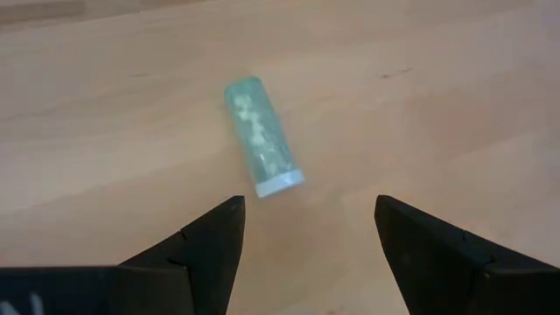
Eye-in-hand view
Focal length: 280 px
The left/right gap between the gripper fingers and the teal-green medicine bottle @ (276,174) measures 0.013m left.
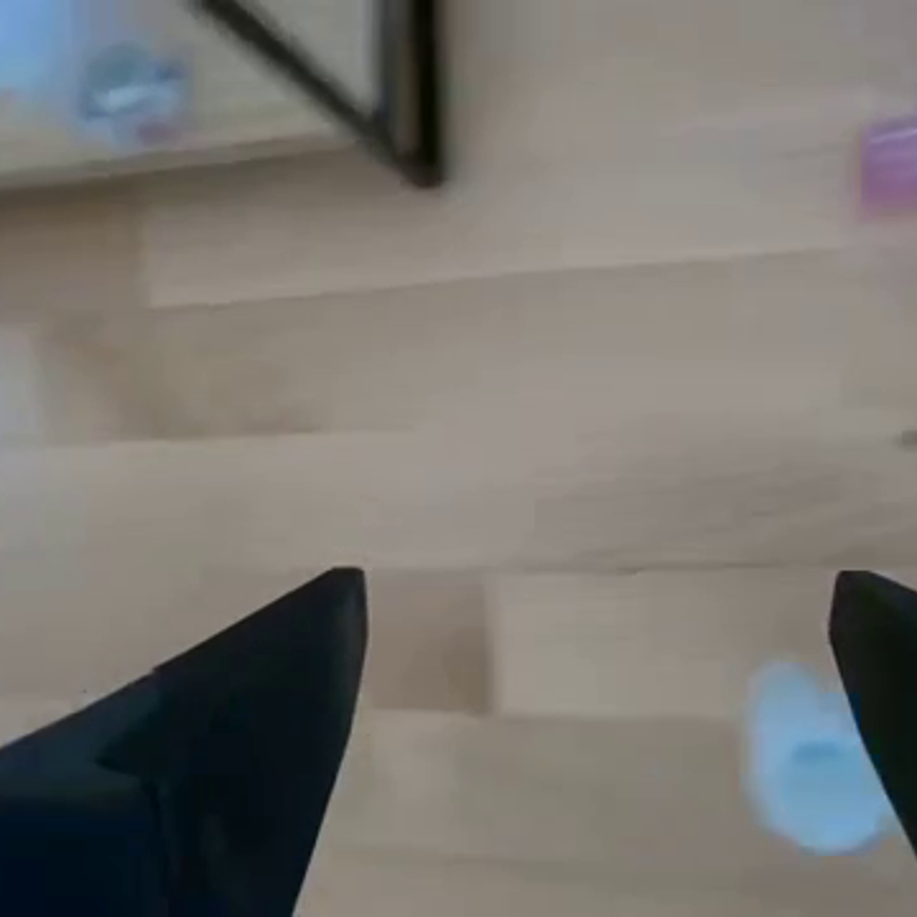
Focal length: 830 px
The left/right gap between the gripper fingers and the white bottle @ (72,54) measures 0.125m left.
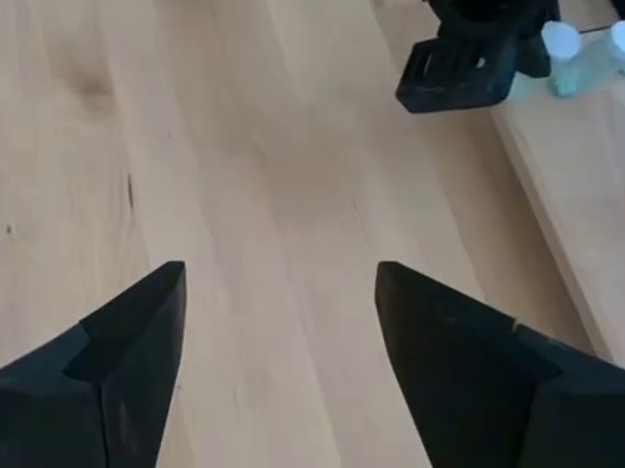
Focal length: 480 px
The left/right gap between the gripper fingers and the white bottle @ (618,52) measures 0.233m right.
